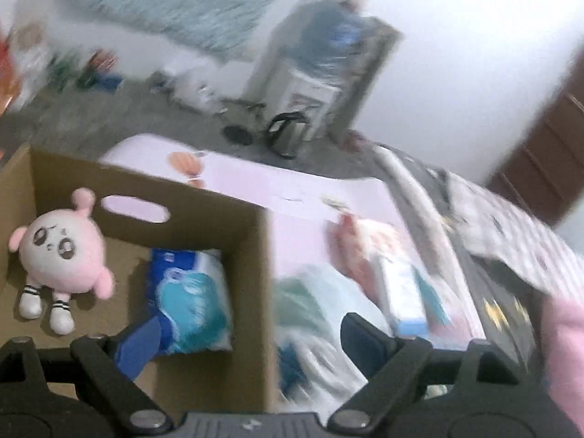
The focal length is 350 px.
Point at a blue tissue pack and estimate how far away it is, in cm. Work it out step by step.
Location: (186, 282)
Edges: (148, 302), (228, 296)
Size in pixels = sqrt((228 - 148)^2 + (302 - 296)^2) = 80 px
Physical size: about 8.6 cm
Depth = focal length * physical size / size in pixels = 350 * 8.6 / 80 = 37.6 cm
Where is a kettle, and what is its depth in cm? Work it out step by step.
Location: (286, 132)
Edges: (269, 122), (304, 140)
Size in pixels = sqrt((304 - 269)^2 + (140 - 122)^2) = 39 px
Physical size: about 18.5 cm
Depth = focal length * physical size / size in pixels = 350 * 18.5 / 39 = 166.0 cm
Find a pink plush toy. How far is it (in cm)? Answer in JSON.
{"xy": [61, 249], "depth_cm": 30.7}
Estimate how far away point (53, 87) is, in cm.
133.0
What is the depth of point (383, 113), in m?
1.948
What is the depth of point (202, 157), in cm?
60.6
